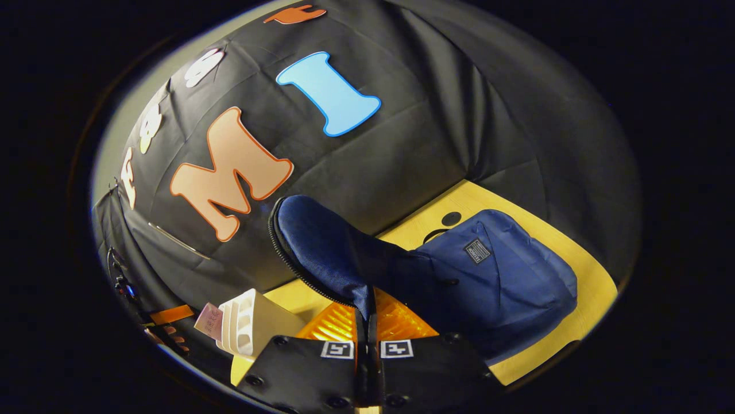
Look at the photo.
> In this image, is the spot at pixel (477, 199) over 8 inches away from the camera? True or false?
False
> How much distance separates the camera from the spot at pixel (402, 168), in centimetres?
Estimated at 16.0 centimetres.
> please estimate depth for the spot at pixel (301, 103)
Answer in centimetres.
Looks like 11.8 centimetres.
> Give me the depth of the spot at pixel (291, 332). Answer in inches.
I'd say 4.3 inches.
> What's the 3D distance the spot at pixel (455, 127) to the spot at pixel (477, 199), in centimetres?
Around 8.4 centimetres.
